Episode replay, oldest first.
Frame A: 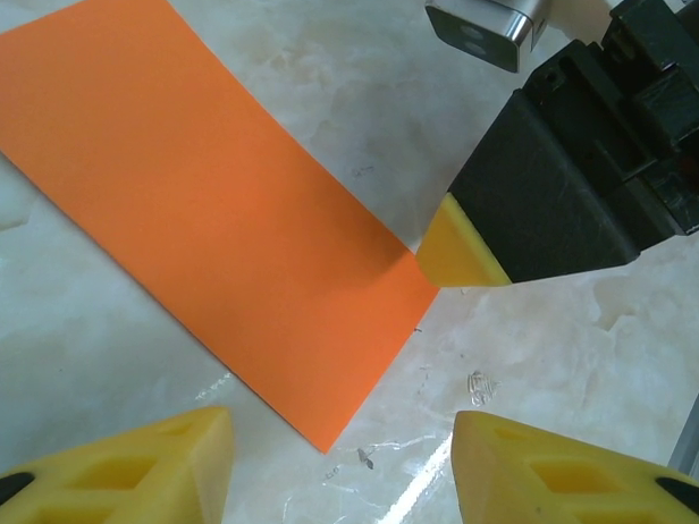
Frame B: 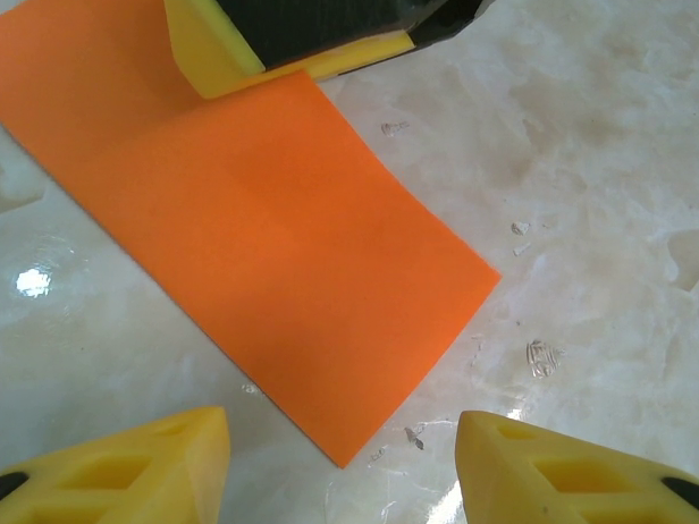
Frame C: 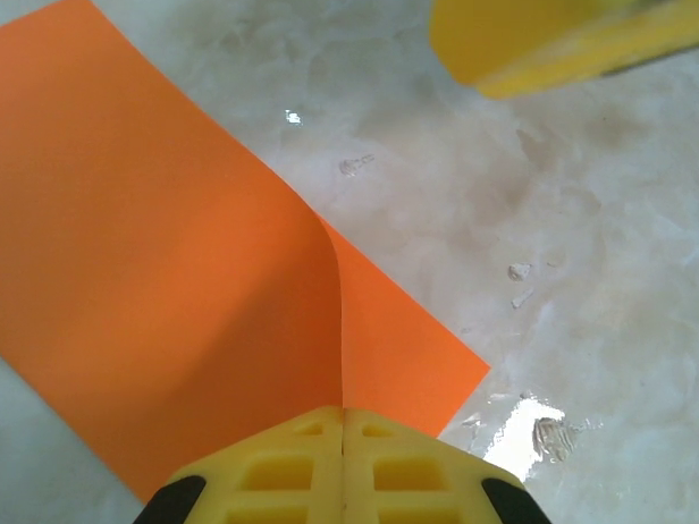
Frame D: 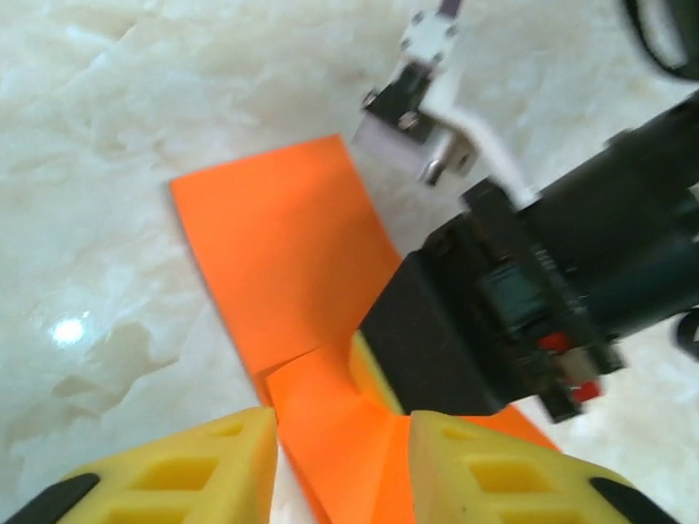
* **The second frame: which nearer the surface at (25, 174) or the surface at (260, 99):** the surface at (25, 174)
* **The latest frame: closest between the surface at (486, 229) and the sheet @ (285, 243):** the surface at (486, 229)
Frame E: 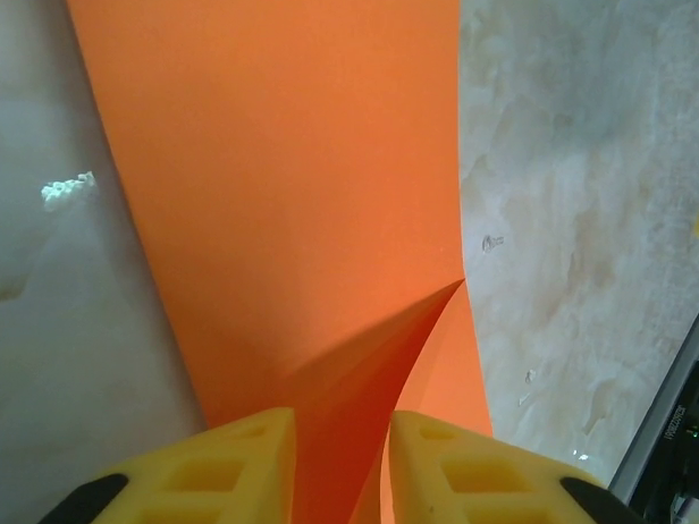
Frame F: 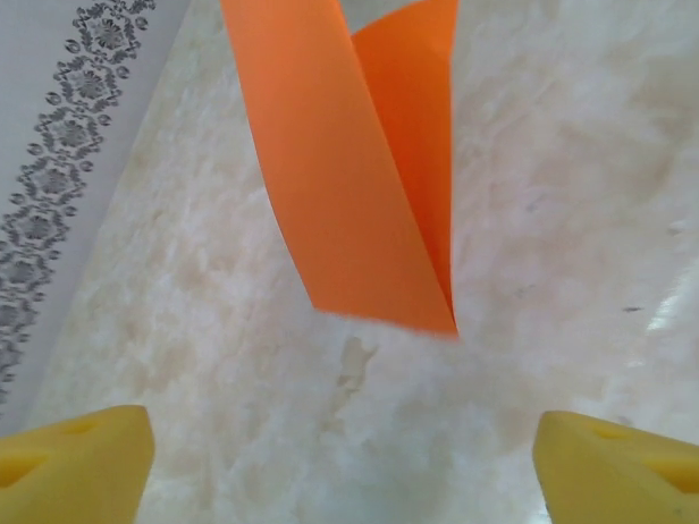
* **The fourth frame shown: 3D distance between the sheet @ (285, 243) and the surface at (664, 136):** 0.155 meters
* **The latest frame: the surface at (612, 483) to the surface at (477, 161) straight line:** 0.251 meters
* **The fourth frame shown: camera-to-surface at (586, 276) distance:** 0.122 meters
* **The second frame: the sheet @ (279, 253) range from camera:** 0.164 meters
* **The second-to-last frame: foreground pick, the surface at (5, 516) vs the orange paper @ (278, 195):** the surface at (5, 516)
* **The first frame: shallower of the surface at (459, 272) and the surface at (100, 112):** the surface at (459, 272)
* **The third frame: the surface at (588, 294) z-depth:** 0.167 meters
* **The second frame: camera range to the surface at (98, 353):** 0.136 meters
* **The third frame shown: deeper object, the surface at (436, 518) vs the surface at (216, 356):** the surface at (216, 356)
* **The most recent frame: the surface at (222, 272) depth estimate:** 0.419 meters
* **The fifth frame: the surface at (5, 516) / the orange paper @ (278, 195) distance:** 0.075 meters
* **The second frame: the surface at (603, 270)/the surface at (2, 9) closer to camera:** the surface at (2, 9)
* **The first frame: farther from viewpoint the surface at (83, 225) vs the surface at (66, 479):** the surface at (83, 225)
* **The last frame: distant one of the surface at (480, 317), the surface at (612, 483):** the surface at (480, 317)
